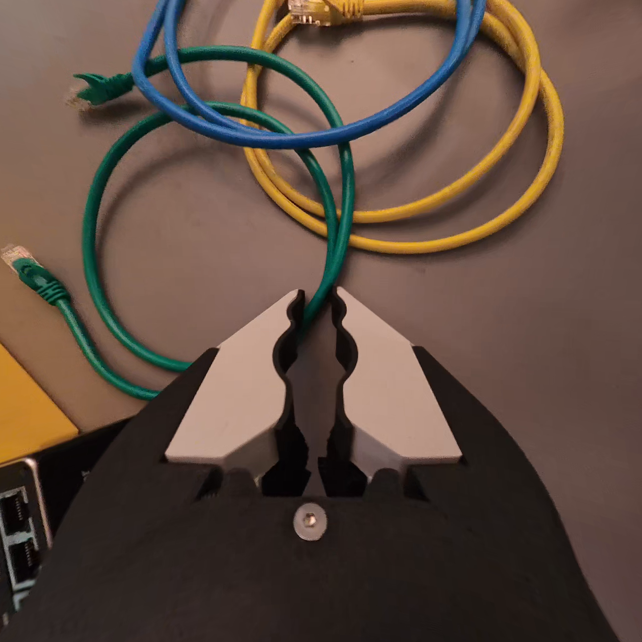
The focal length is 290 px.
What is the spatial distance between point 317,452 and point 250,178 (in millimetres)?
154

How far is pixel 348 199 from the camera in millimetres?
145

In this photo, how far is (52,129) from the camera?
7.10 inches

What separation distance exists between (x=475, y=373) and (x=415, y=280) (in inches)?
2.16

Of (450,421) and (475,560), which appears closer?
(475,560)

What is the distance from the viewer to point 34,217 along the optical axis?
17.9 centimetres

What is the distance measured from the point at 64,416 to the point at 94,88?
185 millimetres

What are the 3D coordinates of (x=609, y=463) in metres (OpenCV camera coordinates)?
(0.134, 0.065, 0.137)

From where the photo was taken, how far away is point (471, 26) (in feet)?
0.45

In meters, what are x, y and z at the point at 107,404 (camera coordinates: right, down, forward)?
(-0.122, 0.047, 0.167)

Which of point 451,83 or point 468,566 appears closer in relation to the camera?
point 468,566

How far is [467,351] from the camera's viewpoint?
0.482ft

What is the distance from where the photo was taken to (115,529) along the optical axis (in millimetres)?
53

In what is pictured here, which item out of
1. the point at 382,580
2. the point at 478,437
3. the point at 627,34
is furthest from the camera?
the point at 627,34

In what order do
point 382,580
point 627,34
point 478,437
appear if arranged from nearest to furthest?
point 382,580 < point 478,437 < point 627,34

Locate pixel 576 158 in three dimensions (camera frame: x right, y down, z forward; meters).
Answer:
(0.127, -0.081, 0.145)

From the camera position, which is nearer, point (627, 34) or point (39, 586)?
point (39, 586)

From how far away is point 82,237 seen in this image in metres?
0.17

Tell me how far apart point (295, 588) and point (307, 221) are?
14.2cm

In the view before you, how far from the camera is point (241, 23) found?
0.17 meters

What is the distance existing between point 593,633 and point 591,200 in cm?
17.3

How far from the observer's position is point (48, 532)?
9.9cm

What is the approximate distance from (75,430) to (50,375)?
3.7 cm
